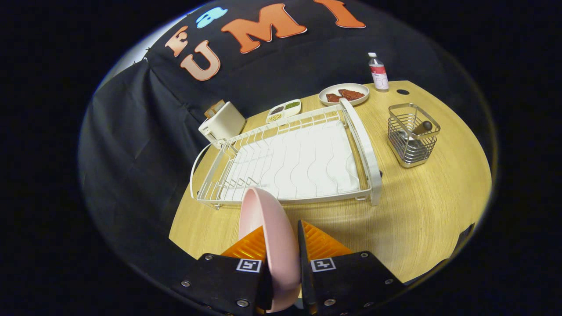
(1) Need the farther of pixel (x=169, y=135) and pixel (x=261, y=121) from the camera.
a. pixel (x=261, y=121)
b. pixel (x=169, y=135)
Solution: b. pixel (x=169, y=135)
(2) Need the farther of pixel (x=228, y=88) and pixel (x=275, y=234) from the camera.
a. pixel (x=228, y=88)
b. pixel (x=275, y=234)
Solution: a. pixel (x=228, y=88)
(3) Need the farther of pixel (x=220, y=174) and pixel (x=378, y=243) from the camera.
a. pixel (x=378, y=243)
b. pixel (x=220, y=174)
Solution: b. pixel (x=220, y=174)
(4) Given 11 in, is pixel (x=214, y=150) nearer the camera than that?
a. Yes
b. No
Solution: b. No
